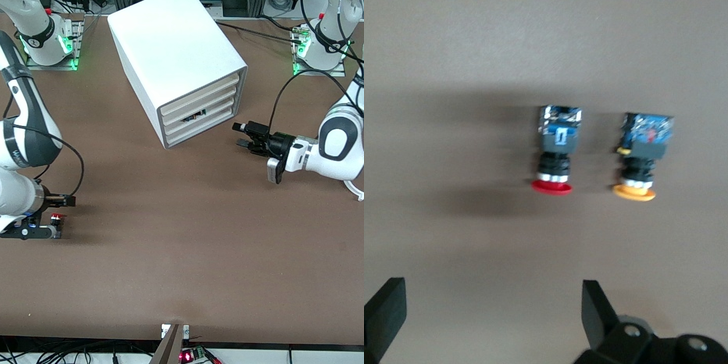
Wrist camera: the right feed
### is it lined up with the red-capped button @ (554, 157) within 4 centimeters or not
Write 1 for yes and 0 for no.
0

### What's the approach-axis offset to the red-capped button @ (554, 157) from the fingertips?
114 millimeters

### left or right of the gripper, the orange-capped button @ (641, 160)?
Right

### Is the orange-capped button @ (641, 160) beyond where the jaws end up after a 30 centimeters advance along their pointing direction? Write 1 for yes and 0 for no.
0

